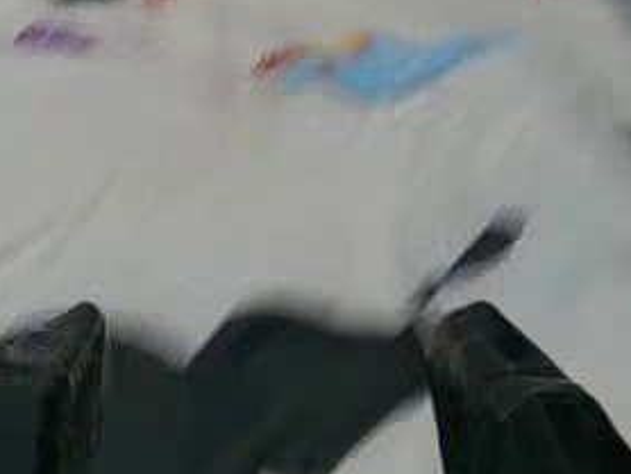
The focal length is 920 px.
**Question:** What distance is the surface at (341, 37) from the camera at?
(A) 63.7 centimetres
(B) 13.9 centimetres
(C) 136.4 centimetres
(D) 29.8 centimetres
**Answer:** (A)

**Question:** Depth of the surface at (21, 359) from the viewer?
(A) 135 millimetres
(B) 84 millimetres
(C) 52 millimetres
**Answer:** (B)

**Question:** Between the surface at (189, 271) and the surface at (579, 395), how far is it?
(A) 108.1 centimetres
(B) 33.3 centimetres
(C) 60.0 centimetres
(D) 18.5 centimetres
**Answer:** (D)

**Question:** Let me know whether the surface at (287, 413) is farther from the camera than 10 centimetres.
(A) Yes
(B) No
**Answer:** (A)

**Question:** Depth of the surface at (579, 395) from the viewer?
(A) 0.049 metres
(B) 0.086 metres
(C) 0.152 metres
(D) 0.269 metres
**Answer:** (B)

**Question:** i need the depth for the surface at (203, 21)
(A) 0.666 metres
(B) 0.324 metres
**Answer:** (A)

